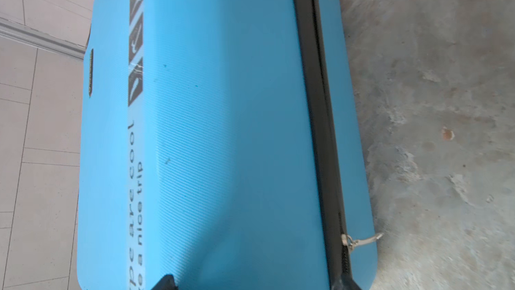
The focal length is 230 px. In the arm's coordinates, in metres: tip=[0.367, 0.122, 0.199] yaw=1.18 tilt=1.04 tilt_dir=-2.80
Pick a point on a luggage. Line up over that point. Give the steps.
Luggage: pixel (223, 188)
Going straight down, the gripper lands at: (248, 288)
Gap right in the image ≈ -0.002 m
Gap up in the image ≈ 0.037 m
Image right, in the arm's axes = (cos(yaw), sin(yaw)) = (cos(1.18), sin(1.18)) = (0.381, 0.925)
Image up, in the arm's axes = (-sin(yaw), cos(yaw)) = (-0.925, 0.381)
Move = gap right × image right + gap up × image up = -0.002 × (0.381, 0.925) + 0.037 × (-0.925, 0.381) = (-0.035, 0.012) m
Target = tip + move = (0.367, 0.122) + (-0.035, 0.012) = (0.332, 0.134) m
Length of the move = √((-0.035)² + 0.012²) = 0.037 m
Lined up already (within 0.02 m)? 0.037 ≥ 0.02, so no
